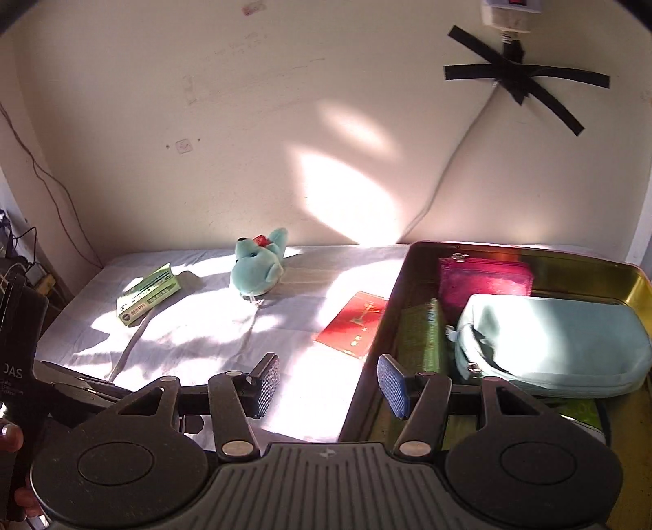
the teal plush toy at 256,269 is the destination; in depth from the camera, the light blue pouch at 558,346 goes farther
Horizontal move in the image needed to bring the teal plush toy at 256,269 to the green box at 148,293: left.
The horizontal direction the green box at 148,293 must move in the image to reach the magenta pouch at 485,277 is right.
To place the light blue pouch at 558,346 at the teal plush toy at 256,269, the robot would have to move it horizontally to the left in the image.
